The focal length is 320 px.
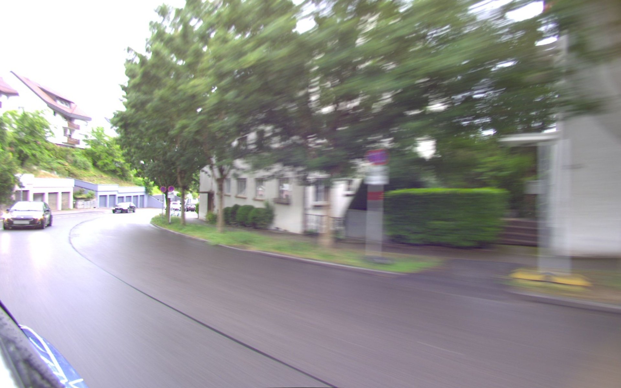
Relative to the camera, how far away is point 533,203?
605 inches

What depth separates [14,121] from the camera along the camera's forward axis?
3792 centimetres

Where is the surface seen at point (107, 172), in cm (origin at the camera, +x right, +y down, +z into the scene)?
(-4026, -412, 6555)

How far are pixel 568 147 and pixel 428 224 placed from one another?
417 cm

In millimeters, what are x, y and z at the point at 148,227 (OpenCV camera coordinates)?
(-11111, 2366, 22845)

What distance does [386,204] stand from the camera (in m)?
12.8

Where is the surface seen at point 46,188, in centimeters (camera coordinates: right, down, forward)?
(-3252, -48, 4040)

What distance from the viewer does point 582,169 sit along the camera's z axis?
8251 mm

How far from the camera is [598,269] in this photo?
6480 millimetres

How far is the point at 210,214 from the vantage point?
86.1 ft

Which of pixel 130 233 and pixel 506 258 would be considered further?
pixel 130 233

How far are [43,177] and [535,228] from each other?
51658 mm

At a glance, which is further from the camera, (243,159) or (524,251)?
(243,159)

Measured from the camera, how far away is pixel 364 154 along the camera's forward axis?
9.46 meters

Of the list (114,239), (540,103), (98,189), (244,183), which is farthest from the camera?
(98,189)

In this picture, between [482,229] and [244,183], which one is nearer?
[482,229]

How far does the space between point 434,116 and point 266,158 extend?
5.79 metres

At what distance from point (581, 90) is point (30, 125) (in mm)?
50576

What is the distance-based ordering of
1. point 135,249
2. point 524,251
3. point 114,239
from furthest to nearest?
point 114,239 → point 135,249 → point 524,251

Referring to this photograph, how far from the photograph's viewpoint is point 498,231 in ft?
30.7

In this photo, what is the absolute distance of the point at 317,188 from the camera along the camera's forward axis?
15752 millimetres

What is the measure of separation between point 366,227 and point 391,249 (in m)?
1.94

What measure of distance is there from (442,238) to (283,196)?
10124mm
